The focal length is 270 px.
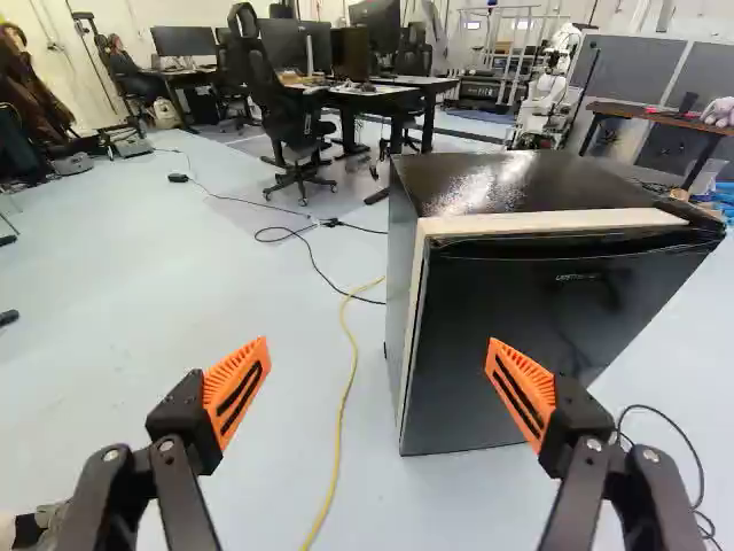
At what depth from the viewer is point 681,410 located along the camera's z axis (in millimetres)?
987

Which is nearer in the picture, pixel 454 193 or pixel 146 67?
pixel 454 193

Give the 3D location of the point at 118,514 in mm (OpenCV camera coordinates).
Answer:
(-91, 80, 91)

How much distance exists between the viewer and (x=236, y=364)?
14.5 cm

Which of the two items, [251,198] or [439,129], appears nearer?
[251,198]

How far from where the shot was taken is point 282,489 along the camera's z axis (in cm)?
78.9

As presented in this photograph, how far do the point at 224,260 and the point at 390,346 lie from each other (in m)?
1.291

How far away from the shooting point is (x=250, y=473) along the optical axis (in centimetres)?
82.1

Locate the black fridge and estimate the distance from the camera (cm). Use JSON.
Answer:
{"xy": [595, 310], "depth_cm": 47.6}

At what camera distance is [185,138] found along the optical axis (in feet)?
13.587

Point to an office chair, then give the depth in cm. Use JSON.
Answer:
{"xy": [281, 109], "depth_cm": 178.4}

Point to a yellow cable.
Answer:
(348, 389)

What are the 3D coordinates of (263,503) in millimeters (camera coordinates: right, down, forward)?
(-326, 615, 766)

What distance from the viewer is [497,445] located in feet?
2.893

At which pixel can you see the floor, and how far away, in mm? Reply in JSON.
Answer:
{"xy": [205, 287], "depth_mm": 1486}

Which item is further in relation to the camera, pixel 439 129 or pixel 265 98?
pixel 439 129

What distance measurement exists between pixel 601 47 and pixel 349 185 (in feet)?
9.133

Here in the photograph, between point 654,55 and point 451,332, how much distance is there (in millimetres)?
3688

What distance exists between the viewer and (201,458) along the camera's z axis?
11.3 centimetres

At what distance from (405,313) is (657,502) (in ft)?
1.695

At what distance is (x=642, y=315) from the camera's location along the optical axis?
1.655ft
